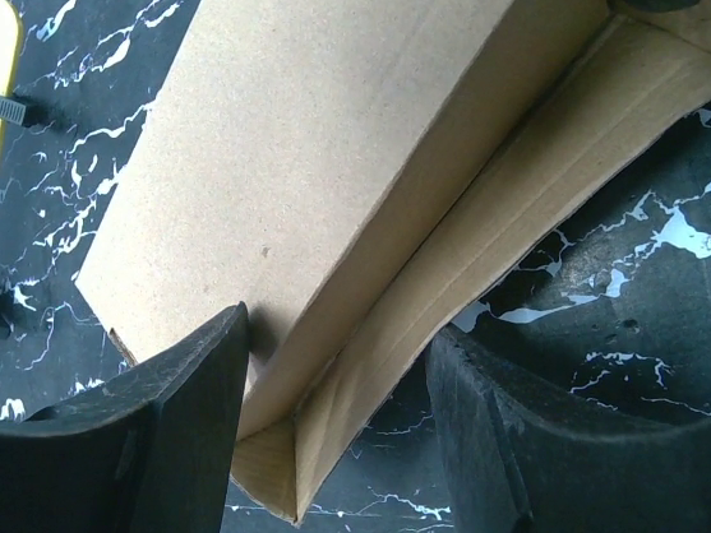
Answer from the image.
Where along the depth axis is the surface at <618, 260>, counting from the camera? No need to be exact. Looks like 14 centimetres.
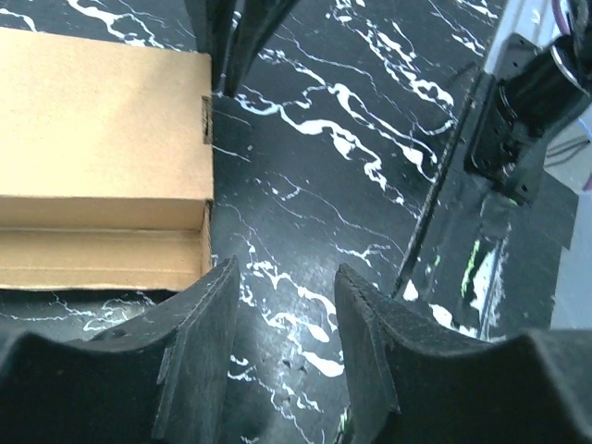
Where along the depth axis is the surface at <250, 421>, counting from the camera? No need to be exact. Looks like 20 centimetres.
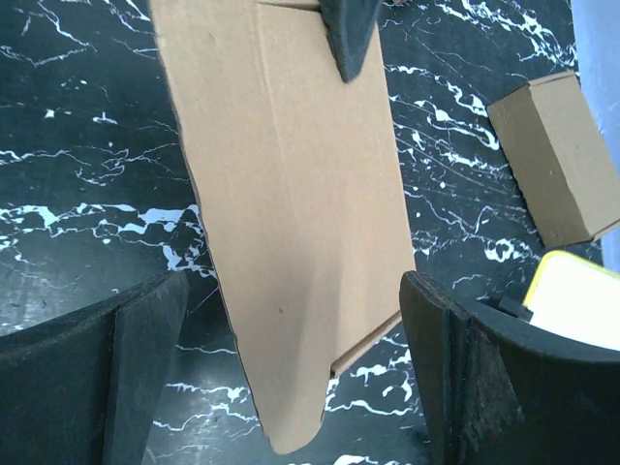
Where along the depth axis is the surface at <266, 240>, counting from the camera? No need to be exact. Looks like 16 centimetres.
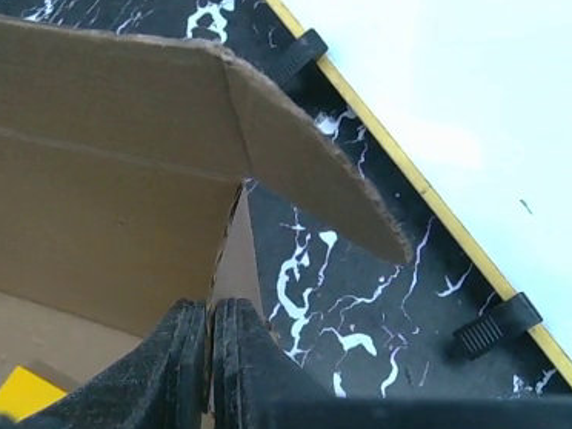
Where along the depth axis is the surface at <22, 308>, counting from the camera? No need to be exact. Looks like 25 centimetres.
